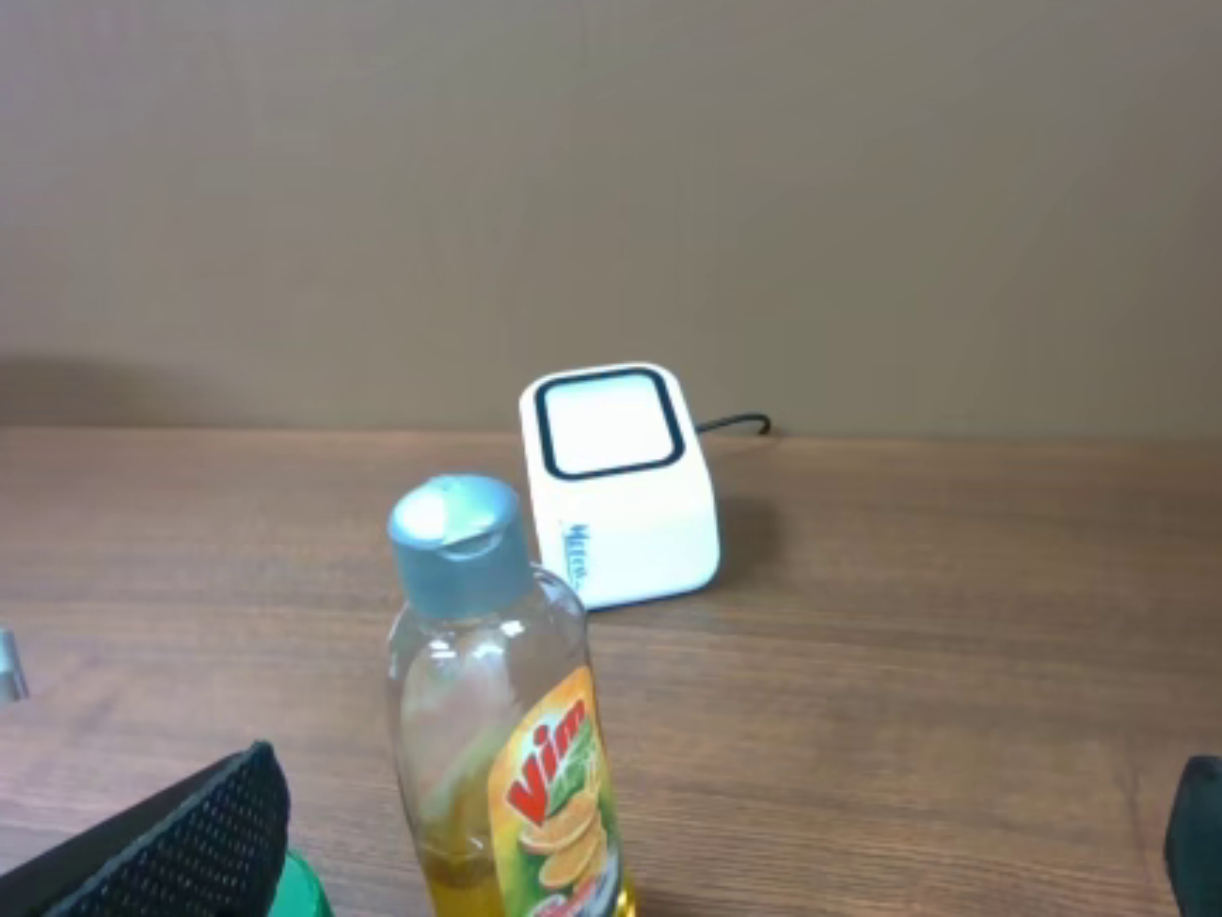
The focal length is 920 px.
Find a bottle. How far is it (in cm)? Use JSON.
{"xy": [489, 681], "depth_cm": 22.9}
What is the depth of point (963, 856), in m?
0.313
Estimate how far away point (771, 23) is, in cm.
52.9
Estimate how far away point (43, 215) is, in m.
0.683
